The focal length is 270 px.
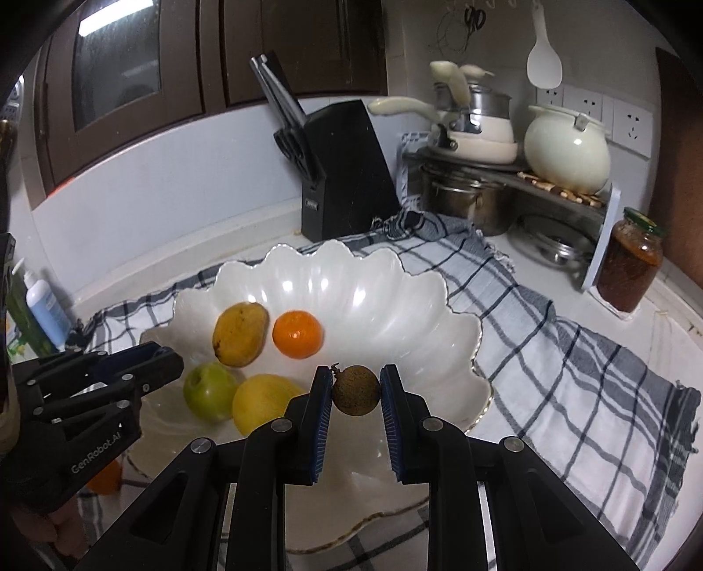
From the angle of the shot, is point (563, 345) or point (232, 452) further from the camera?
point (563, 345)

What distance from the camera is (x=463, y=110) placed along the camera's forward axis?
1.111 feet

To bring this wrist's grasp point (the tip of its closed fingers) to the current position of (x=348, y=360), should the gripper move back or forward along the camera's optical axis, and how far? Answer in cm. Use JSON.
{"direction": "forward", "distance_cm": 12.1}

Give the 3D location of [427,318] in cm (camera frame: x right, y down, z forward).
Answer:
(6.3, 1.4, 23.1)

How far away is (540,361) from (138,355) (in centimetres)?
34.6

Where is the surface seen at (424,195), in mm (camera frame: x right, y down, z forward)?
(132, -206, 481)

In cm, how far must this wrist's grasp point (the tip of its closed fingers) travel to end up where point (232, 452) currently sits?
7.4

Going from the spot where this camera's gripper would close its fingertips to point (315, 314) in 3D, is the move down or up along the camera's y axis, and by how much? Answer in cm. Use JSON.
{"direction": "up", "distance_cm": 2.4}

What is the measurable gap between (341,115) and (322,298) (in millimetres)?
261

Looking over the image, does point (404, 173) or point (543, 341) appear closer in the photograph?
point (543, 341)

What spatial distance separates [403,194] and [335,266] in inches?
12.38

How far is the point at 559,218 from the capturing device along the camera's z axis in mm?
418

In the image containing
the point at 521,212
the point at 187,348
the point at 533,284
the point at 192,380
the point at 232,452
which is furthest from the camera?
the point at 521,212

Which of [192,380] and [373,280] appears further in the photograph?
[373,280]

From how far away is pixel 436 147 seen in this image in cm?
41.3

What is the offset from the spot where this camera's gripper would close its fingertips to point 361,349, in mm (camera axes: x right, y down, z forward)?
(5, 9, 127)

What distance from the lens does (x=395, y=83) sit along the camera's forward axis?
46.1 centimetres

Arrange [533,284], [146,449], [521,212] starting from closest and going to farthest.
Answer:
[146,449]
[533,284]
[521,212]

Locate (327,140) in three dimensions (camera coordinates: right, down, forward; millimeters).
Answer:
(-38, -224, 327)

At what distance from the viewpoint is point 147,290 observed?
370 mm

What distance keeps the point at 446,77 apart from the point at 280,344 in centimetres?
35.7

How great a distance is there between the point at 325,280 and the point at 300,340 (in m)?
0.08

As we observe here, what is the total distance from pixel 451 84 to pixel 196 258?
494mm

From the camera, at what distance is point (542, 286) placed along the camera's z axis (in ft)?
1.09

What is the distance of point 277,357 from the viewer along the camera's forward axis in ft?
0.82

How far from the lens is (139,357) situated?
137 mm

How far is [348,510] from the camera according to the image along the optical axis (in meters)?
0.12
